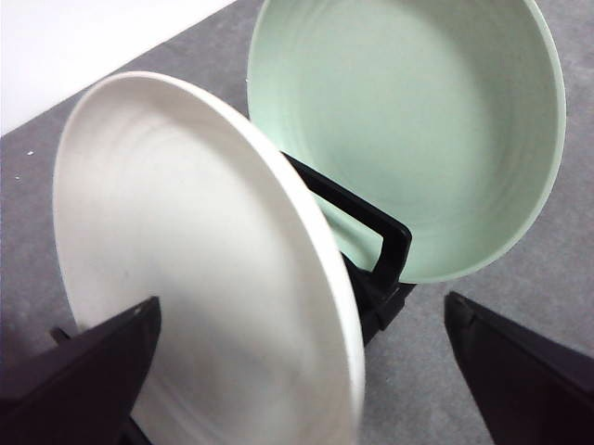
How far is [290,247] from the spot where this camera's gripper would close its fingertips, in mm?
24

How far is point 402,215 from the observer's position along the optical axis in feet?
0.901

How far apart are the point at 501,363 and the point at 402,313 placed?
0.620ft

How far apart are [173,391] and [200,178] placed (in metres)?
0.117

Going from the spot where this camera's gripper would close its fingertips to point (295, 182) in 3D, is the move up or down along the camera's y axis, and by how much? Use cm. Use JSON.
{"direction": "up", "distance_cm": 3.9}

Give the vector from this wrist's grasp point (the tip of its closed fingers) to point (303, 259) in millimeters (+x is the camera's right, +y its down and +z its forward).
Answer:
(0, -15, 8)

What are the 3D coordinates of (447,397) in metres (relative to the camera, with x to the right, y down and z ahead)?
(0.086, 0.105, 0.255)

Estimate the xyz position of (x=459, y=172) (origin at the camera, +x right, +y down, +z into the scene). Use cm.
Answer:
(8.6, -2.8, 23.4)

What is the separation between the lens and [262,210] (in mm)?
155

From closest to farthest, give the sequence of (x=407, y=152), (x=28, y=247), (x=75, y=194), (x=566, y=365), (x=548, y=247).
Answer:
(x=566, y=365), (x=75, y=194), (x=407, y=152), (x=548, y=247), (x=28, y=247)

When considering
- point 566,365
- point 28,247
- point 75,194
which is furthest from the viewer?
point 28,247

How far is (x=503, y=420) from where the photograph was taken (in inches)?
4.08

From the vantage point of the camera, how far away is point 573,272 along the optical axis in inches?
11.62

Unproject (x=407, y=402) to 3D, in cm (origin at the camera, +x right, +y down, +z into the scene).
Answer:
(6.3, 10.8, 25.5)

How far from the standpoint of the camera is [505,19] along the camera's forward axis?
0.181 m

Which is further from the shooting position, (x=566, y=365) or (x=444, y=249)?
(x=444, y=249)

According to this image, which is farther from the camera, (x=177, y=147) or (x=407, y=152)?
(x=407, y=152)

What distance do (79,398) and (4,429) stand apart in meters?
0.020

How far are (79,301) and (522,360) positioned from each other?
234 millimetres

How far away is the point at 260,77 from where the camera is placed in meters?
0.288

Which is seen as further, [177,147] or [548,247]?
[548,247]

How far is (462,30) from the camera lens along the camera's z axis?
20.2cm

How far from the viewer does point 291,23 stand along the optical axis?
0.262 metres

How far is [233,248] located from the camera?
17.0 cm

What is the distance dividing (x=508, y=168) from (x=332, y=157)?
12.0 cm

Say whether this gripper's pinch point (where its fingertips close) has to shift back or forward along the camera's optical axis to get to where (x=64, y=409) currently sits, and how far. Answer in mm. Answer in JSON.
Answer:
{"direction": "back", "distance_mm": 46}

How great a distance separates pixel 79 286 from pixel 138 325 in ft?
0.513
